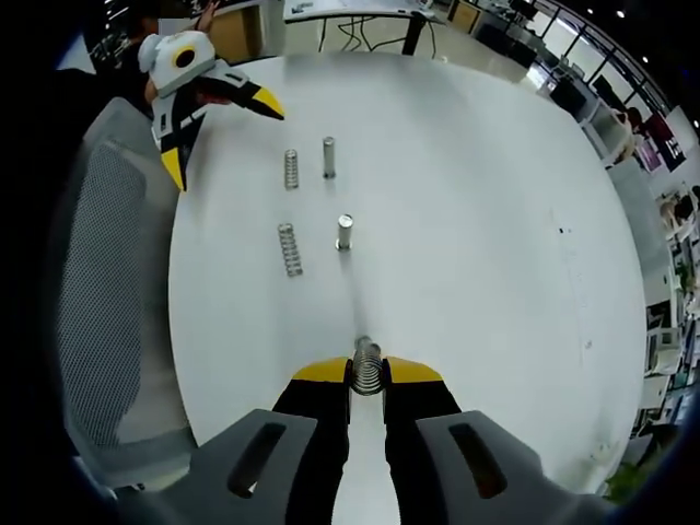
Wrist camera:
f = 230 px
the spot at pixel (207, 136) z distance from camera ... 26.6 cm
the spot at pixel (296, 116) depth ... 28.7 cm
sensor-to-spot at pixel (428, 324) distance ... 22.1 cm
